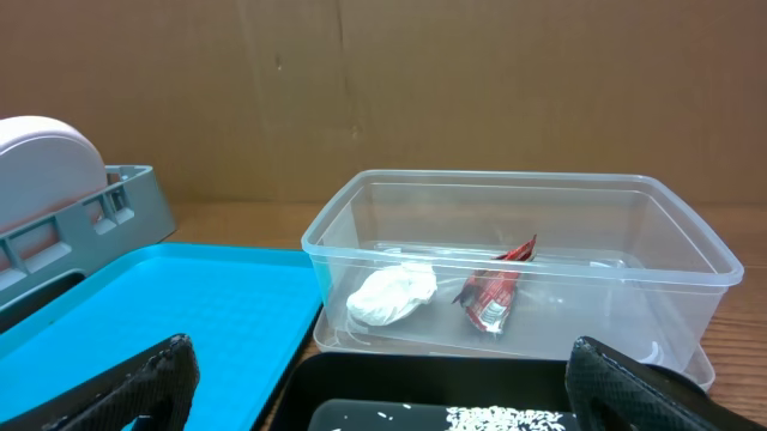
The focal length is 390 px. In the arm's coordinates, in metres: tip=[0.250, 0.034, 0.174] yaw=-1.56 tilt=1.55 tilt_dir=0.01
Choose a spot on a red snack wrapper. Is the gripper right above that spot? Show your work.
Red snack wrapper: at (485, 297)
Where the gripper would land: below the picture
Error right in the picture ≈ 0.073 m
Error up in the picture ≈ 0.174 m
Picture right, in the arm's axes = (cos(yaw), sin(yaw)) = (cos(-1.56), sin(-1.56)) = (0.011, -1.000)
Picture up, in the arm's axes = (-sin(yaw), cos(yaw)) = (1.000, 0.011)
Move = error right × picture right + error up × picture up = 0.073 × (0.011, -1.000) + 0.174 × (1.000, 0.011) = (0.175, -0.071) m
Target = tip + move = (0.250, 0.034) + (0.175, -0.071) = (0.425, -0.037) m
Distance to move = √(0.175² + (-0.071)²) = 0.189 m
Lined up (within 0.02 m)? 0.189 ≥ 0.02, so no
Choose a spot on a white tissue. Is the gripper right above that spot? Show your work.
White tissue: at (398, 287)
Where the gripper would land: below the picture
Error right in the picture ≈ 0.005 m
Error up in the picture ≈ 0.225 m
Picture right, in the arm's axes = (cos(yaw), sin(yaw)) = (cos(-1.56), sin(-1.56)) = (0.011, -1.000)
Picture up, in the arm's axes = (-sin(yaw), cos(yaw)) = (1.000, 0.011)
Move = error right × picture right + error up × picture up = 0.005 × (0.011, -1.000) + 0.225 × (1.000, 0.011) = (0.225, -0.003) m
Target = tip + move = (0.250, 0.034) + (0.225, -0.003) = (0.475, 0.031) m
Distance to move = √(0.225² + (-0.003)²) = 0.225 m
Lined up (within 0.02 m)? 0.225 ≥ 0.02, so no
